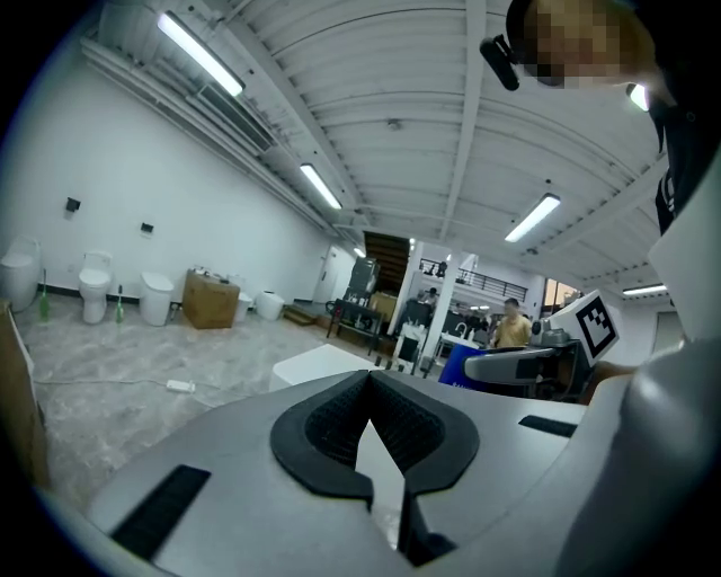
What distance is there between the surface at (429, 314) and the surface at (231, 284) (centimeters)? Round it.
approx. 382 centimeters
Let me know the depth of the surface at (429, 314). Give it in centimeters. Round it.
approx. 369 centimeters
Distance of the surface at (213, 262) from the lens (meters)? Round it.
approx. 2.31 meters
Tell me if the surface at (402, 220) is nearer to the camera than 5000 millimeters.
yes
